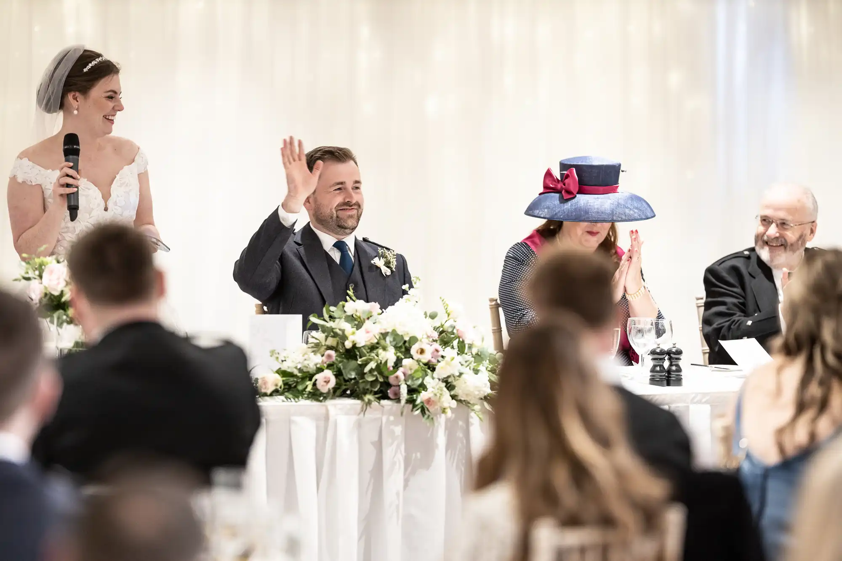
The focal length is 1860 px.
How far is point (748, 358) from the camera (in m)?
7.117
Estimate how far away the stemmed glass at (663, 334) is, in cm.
684.4
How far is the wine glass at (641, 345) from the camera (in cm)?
671.1
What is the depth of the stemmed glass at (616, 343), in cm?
628.9
